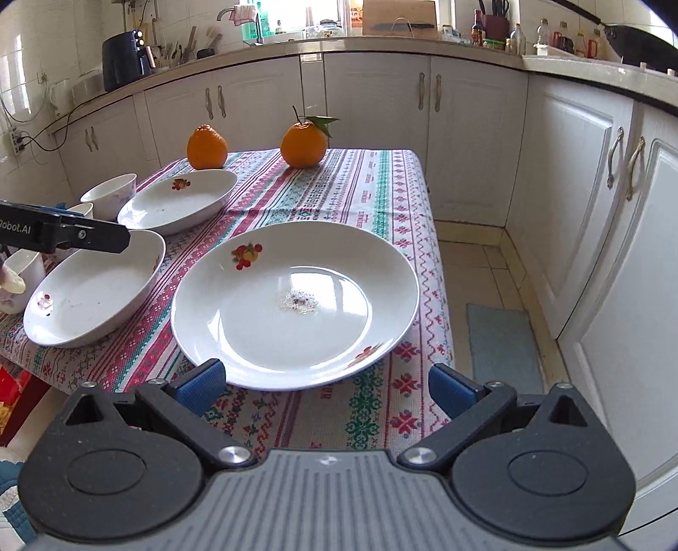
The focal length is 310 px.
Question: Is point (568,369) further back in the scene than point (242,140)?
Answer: no

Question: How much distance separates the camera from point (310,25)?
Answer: 1128 mm

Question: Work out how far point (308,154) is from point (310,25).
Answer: 1230 mm

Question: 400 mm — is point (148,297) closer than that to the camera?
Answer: yes

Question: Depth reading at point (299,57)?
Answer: 921 mm

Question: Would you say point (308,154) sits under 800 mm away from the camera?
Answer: yes

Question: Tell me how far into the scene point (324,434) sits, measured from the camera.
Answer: 169 mm

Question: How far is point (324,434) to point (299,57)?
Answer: 1203 mm

